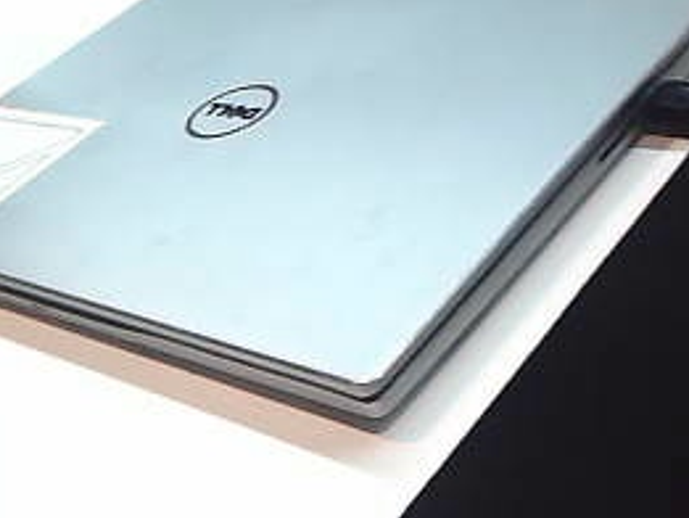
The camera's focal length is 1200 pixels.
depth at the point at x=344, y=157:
0.422m
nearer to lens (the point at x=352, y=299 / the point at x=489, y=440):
the point at x=489, y=440
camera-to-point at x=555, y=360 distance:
0.323m
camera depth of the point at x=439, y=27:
0.486m
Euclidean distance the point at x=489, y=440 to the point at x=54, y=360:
0.173m
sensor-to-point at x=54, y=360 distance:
0.412m
